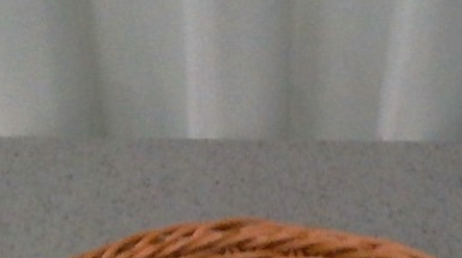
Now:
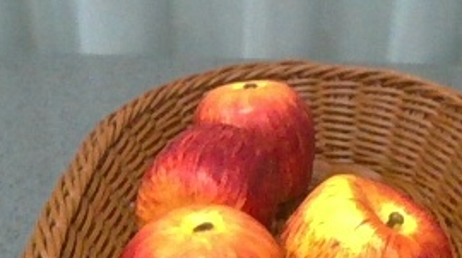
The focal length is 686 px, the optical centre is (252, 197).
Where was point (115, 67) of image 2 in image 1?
[22, 160]
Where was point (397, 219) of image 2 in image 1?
out of view
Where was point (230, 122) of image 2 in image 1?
out of view
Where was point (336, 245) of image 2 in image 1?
out of view
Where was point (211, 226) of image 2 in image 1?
out of view
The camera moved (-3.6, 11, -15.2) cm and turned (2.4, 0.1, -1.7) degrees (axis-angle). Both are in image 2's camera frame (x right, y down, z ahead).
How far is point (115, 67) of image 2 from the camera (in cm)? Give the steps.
Same point in image 1: (22, 160)
Lens distortion: small
With the camera's turn undone = (22, 160) rotated by (-2.4, -0.1, 1.7) degrees = (22, 182)
Disparity in y = 182 - 67 = 115 px
Pixels from centre = 182 - 197 = -15 px
Depth = (focal length × move down - pixels from centre × move ahead) / disparity = (686 × 11 - (-15) × (-15.2)) / 115 = (7546 - 228) / 115 = 7318 / 115 = 63.6 cm
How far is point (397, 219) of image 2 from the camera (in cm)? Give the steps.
Same point in image 1: out of view, so can't triangulate
Depth ≈ 27.5 cm
